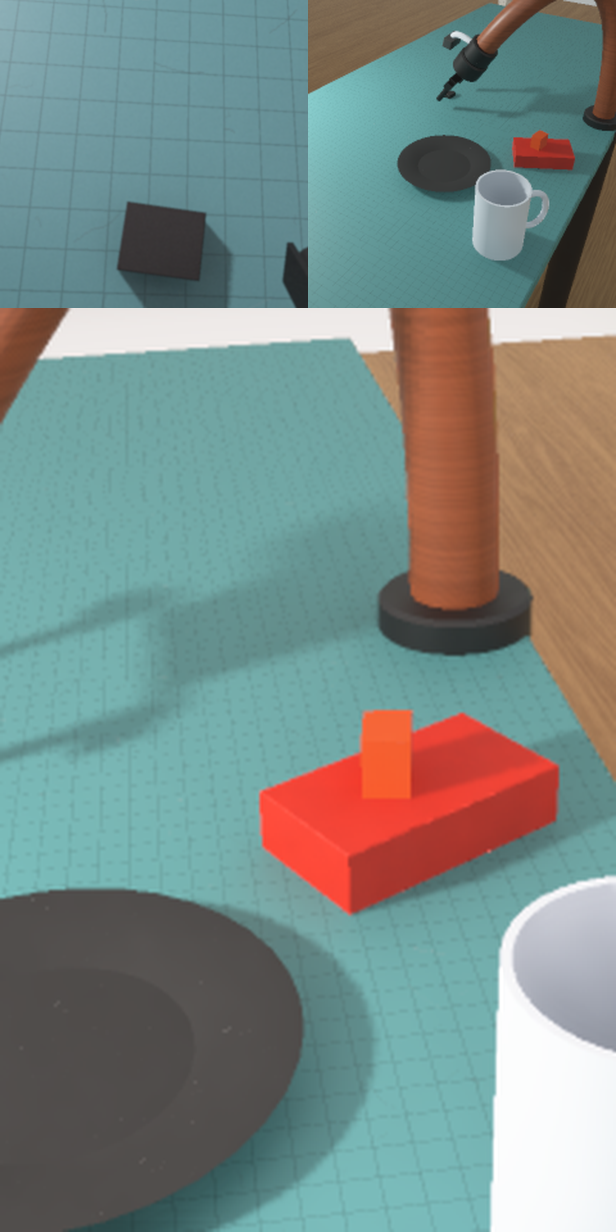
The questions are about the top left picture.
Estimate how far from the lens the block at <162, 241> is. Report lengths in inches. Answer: 5.0
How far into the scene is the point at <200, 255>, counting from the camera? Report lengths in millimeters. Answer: 128
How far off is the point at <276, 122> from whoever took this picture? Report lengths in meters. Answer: 0.153
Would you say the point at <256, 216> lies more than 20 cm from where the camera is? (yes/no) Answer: No.
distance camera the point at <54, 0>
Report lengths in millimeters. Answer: 162
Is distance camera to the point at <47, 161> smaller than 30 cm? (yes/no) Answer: Yes.
